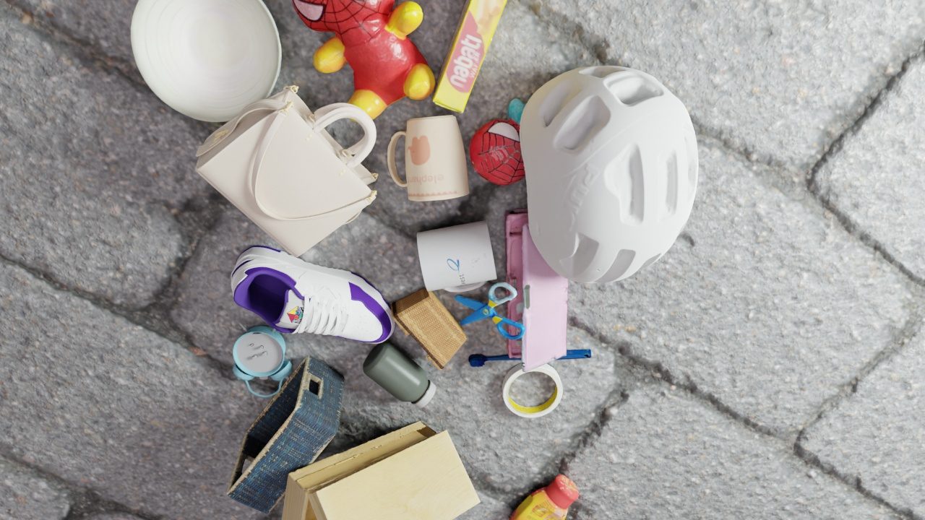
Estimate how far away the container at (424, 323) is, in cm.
97.1
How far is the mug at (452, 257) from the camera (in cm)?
93.1
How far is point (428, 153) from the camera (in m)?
0.829
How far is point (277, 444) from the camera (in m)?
0.945
